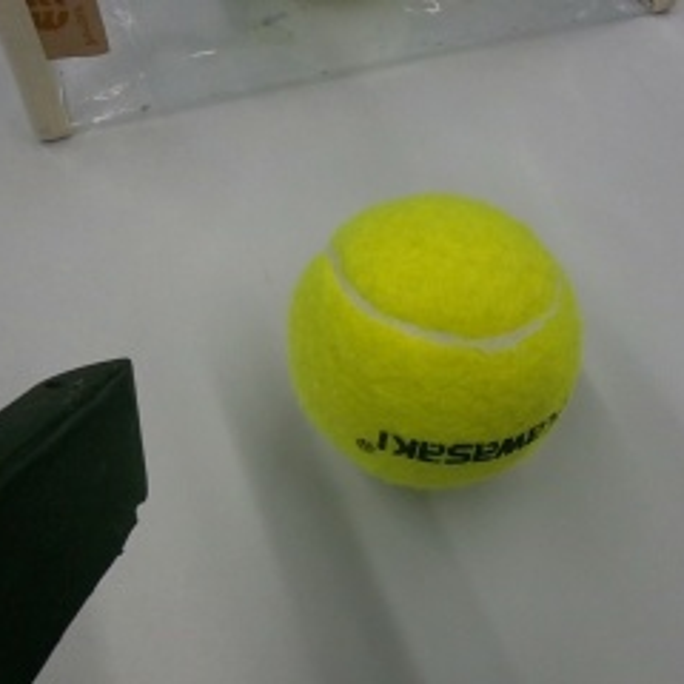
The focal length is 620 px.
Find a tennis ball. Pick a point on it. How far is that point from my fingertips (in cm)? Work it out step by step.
Where the fingertips would meet: pixel (438, 388), depth ≈ 11.2 cm
Tennis ball: pixel (434, 312), depth ≈ 11.4 cm
Forward = object depth − fingertip depth = 11.4 − 11.2 = 0.2 cm
Right of the fingertips ≈ 0.0 cm
Down from the fingertips ≈ -1.4 cm
Straight-line distance = √(forward² + right² + down²) = √(0.2² + 0.0² + (-1.4)²) = 1.4 cm
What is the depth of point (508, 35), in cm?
24.2
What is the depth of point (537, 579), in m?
0.15
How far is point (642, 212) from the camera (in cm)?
20.8
